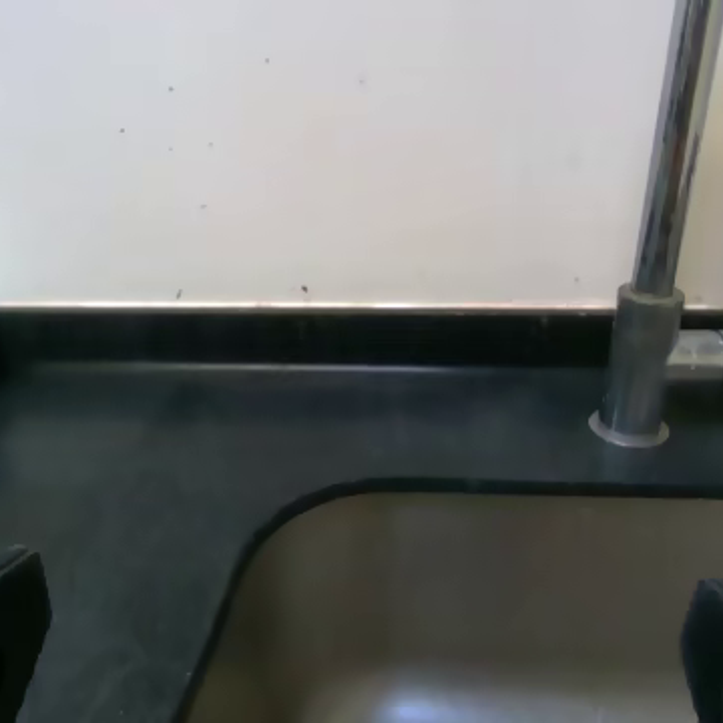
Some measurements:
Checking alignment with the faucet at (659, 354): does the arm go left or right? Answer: right
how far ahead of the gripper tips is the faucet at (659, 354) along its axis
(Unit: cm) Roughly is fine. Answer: 27 centimeters
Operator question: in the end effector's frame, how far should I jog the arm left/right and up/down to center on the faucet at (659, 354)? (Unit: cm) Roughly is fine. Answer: 17 centimeters to the right, 10 centimeters down
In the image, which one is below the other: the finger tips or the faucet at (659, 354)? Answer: the finger tips
